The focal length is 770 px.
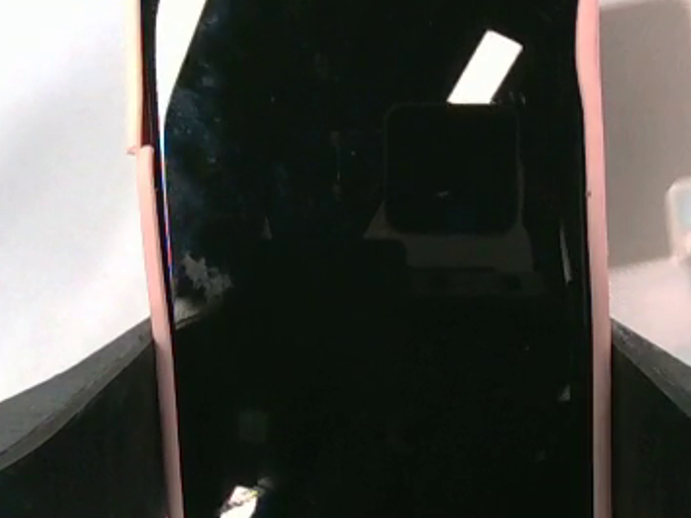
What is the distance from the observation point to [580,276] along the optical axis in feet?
0.38

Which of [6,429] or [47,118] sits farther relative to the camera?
[47,118]

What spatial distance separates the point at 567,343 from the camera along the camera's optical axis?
118mm

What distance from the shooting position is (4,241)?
16.16 inches

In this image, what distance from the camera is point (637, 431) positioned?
114 mm

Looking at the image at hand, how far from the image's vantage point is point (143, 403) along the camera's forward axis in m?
0.12

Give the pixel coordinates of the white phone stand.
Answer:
(664, 165)

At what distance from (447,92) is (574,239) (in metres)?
0.03

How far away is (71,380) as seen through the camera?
11.1 centimetres

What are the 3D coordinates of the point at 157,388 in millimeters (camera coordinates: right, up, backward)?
(-31, -21, -128)

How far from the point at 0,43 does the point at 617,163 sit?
14.45 inches

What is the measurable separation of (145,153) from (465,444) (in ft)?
0.22

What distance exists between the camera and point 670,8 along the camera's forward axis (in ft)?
0.80

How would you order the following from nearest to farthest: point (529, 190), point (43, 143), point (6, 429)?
point (6, 429) < point (529, 190) < point (43, 143)

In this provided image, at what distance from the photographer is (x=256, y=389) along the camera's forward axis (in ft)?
0.40

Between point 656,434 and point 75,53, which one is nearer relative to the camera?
point 656,434

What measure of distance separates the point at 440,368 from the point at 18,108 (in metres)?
0.39

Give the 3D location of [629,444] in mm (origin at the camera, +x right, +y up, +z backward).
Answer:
(45, -29, -117)
